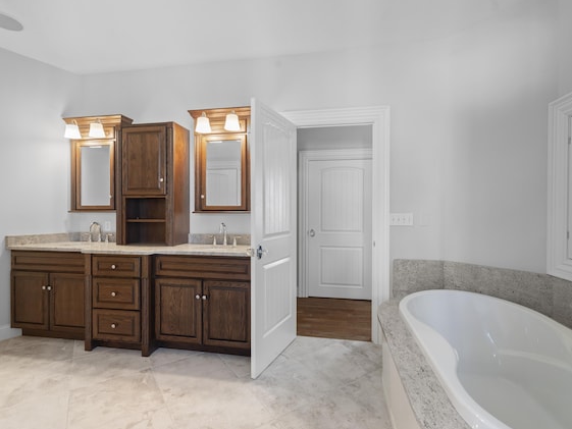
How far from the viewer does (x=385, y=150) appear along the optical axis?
2.98m

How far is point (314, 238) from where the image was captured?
187 inches

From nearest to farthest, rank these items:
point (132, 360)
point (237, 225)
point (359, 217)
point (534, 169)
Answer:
point (534, 169) → point (132, 360) → point (237, 225) → point (359, 217)

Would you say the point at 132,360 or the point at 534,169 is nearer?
the point at 534,169

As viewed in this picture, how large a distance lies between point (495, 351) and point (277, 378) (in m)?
1.38

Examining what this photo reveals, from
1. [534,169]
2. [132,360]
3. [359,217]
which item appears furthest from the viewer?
[359,217]

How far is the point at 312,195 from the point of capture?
15.5 ft

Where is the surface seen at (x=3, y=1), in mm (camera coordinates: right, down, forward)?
(-1939, -1463, 2409)

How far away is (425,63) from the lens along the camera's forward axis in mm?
2920

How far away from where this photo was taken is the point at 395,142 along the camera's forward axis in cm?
298

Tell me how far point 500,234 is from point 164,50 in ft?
10.3

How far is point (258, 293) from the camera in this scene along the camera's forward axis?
2.44 m

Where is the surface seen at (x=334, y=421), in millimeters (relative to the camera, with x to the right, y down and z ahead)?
(268, 1132, 1930)

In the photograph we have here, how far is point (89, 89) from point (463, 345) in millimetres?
4108

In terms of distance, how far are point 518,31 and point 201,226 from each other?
294 centimetres

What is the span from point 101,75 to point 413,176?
10.7 ft

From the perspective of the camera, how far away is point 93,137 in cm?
349

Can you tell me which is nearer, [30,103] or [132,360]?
[132,360]

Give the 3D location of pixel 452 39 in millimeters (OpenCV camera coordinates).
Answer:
(1343, -1417, 2842)

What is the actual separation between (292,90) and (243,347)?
2.25 m

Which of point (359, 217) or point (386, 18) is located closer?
point (386, 18)

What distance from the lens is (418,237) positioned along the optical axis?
295 cm

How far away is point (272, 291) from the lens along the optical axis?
2748 millimetres
